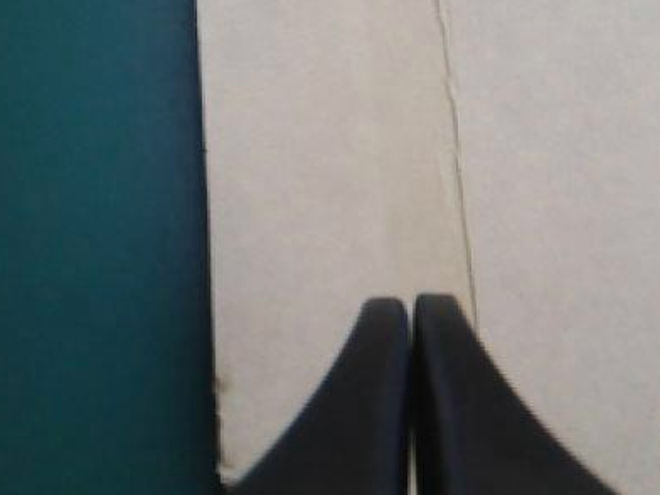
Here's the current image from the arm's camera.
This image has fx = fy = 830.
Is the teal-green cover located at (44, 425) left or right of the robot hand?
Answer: left
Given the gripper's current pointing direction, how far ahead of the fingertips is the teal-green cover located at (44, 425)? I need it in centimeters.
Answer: around 12.5 cm
